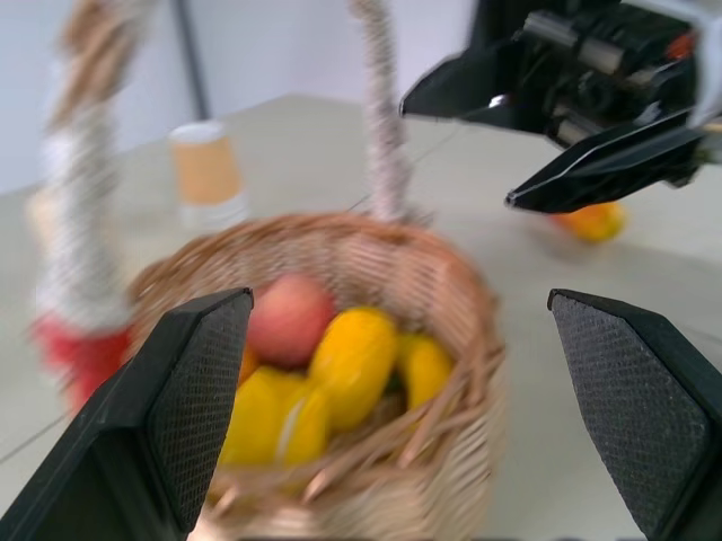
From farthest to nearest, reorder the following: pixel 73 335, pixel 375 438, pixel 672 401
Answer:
pixel 375 438, pixel 73 335, pixel 672 401

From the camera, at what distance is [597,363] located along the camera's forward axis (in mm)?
84

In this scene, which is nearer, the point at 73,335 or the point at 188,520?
the point at 188,520

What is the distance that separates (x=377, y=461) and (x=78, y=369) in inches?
3.63

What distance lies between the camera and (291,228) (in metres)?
0.28

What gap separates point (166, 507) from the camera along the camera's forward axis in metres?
0.07

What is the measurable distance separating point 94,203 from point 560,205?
0.13 meters

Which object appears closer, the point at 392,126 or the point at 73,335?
the point at 73,335

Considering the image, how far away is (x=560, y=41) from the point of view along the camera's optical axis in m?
0.18

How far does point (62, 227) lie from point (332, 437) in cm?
16.2

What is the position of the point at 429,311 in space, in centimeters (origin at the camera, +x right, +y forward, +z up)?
(4.1, 26.6, -2.4)

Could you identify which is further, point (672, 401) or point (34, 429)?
point (34, 429)

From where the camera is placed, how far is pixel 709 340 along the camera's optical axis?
319 millimetres

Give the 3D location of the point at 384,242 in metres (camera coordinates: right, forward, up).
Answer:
(0.014, 0.271, 0.017)

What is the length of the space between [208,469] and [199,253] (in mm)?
204

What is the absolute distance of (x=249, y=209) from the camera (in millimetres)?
508

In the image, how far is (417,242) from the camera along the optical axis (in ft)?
0.84

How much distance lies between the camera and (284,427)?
7.94 inches

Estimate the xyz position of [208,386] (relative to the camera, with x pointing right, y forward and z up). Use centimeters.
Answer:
(-2.6, 7.7, -2.0)

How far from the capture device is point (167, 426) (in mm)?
63

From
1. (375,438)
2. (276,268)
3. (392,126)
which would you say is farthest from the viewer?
(276,268)

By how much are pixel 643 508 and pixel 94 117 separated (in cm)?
13.3

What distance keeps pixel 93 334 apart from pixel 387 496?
0.10m
